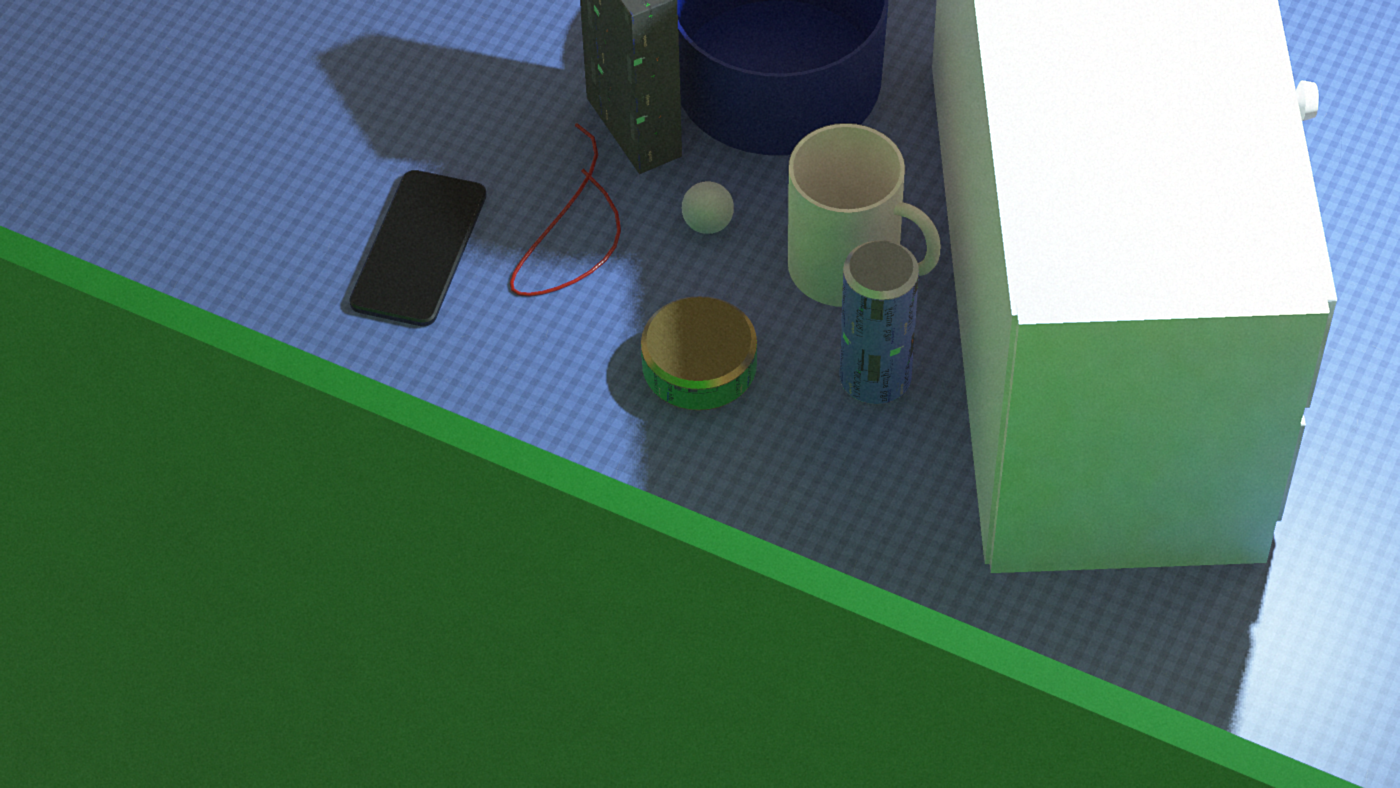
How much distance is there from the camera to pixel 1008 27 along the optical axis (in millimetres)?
2055

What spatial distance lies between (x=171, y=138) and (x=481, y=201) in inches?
10.19

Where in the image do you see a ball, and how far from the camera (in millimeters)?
(707, 207), 2296 millimeters

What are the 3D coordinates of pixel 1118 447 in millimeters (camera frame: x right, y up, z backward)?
(279, -36, -2021)

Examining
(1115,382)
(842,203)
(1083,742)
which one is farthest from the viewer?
(842,203)

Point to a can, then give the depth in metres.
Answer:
(699,353), 2.216 metres

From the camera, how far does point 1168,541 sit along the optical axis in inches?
83.34

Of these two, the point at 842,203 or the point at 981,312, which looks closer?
the point at 981,312

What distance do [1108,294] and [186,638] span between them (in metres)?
0.667

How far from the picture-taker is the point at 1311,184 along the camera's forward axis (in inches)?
78.45

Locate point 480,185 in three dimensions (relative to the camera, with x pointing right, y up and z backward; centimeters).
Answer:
(-17.0, 16.1, -234.8)

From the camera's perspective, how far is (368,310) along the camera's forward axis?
2.279 metres

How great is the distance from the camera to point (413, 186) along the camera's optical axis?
7.704ft

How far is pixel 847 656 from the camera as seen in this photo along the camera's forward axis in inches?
65.42

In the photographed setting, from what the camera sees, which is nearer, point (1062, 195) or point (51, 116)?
point (1062, 195)

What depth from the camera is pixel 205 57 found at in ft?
8.010

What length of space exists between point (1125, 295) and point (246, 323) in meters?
0.710

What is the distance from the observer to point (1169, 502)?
2.077 metres

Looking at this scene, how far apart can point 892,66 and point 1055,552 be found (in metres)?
0.488
